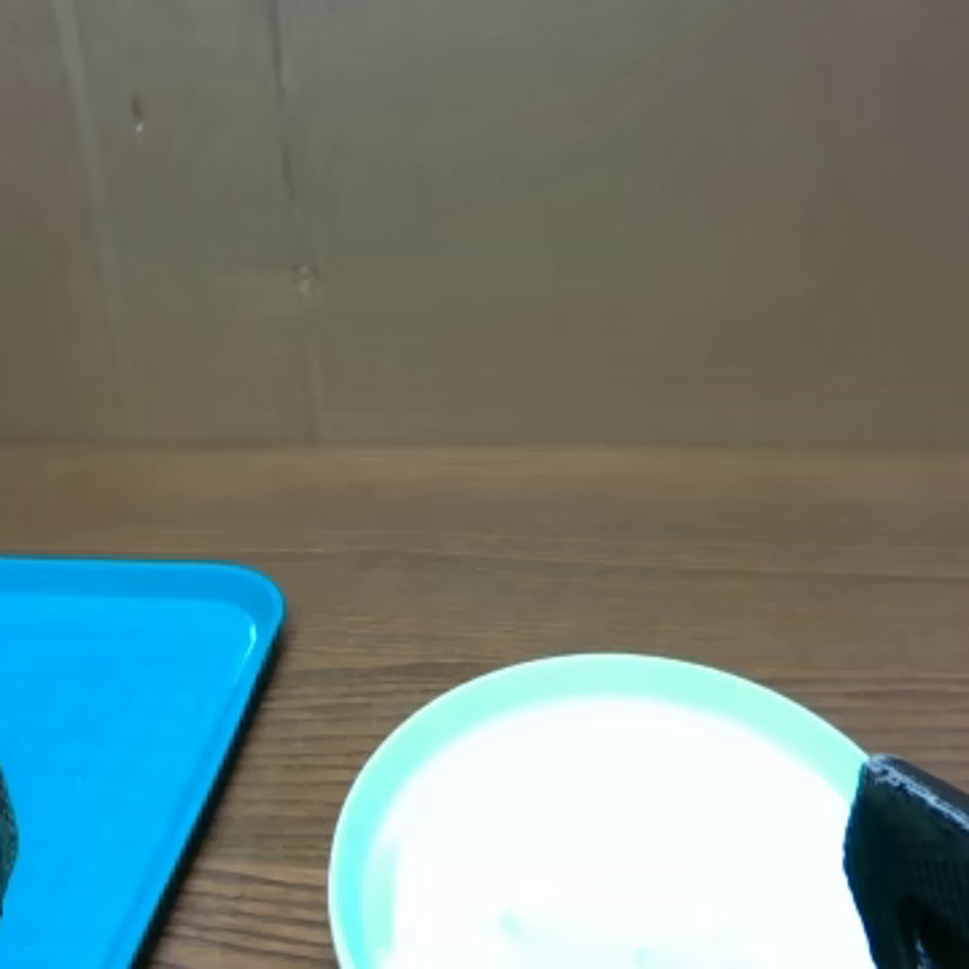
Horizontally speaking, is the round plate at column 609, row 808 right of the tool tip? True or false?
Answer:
True
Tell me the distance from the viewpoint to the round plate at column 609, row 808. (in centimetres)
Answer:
31.6 centimeters
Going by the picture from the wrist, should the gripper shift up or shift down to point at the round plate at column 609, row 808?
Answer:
Down
